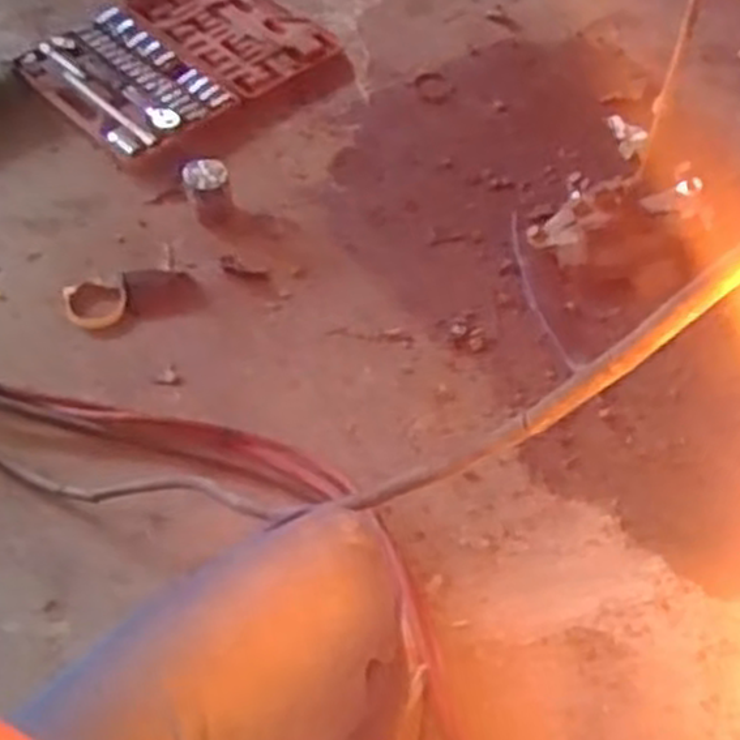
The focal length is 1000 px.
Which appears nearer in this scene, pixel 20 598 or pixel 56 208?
pixel 20 598

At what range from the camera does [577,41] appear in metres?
1.828

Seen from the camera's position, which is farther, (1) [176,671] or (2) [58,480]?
(2) [58,480]

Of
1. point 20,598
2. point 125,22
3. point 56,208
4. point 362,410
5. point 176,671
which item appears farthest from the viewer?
point 125,22

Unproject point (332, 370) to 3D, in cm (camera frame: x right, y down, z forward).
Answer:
(-5.2, 0.0, 141.8)

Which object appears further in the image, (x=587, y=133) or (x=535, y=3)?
(x=535, y=3)

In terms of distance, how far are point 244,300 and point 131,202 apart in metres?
0.262

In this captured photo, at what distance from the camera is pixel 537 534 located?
4.165 ft

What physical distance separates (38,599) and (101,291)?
46.4 cm

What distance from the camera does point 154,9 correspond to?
1829mm

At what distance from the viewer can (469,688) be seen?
3.798 feet

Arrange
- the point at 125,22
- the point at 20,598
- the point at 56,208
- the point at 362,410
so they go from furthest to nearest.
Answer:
the point at 125,22 → the point at 56,208 → the point at 362,410 → the point at 20,598

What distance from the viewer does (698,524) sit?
125.9 cm

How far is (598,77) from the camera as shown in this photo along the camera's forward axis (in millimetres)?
1708

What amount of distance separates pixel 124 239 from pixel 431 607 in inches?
29.28

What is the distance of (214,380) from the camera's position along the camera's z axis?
141.3cm

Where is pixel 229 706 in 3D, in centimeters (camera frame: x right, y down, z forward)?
(-8.3, 20.2, 60.3)

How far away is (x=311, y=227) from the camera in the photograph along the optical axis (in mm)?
1599

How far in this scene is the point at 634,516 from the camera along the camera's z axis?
4.184 ft

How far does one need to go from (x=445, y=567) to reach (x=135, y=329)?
0.565m

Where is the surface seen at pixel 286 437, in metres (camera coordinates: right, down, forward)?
(-0.111, 0.092, 1.360)

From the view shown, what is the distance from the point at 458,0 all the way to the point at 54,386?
105.1cm

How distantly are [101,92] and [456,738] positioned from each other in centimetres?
119.6
